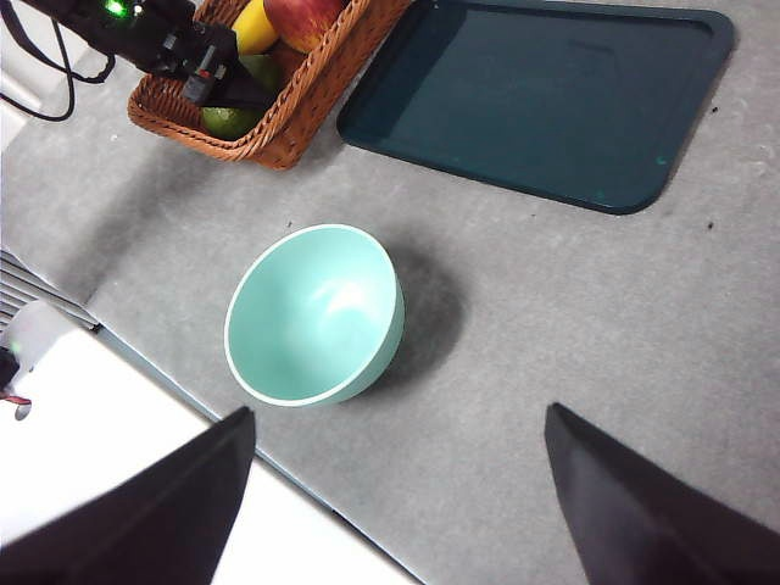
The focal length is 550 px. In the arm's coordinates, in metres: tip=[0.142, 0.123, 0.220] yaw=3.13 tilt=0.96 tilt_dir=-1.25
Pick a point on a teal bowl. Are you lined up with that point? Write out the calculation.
Teal bowl: pixel (315, 313)
Going straight down, the gripper lands at: (563, 527)
Error right in the picture ≈ -0.151 m
Error up in the picture ≈ 0.143 m
Picture right, in the arm's axes = (cos(yaw), sin(yaw)) = (cos(3.13), sin(3.13)) = (-1.000, 0.012)
Picture up, in the arm's axes = (-sin(yaw), cos(yaw)) = (-0.012, -1.000)
Move = error right × picture right + error up × picture up = -0.151 × (-1.000, 0.012) + 0.143 × (-0.012, -1.000) = (0.149, -0.145) m
Target = tip + move = (0.142, 0.123) + (0.149, -0.145) = (0.291, -0.022) m
Distance to move = √(0.149² + (-0.145)²) = 0.208 m
Lined up (within 0.02 m)? 0.208 ≥ 0.02, so no
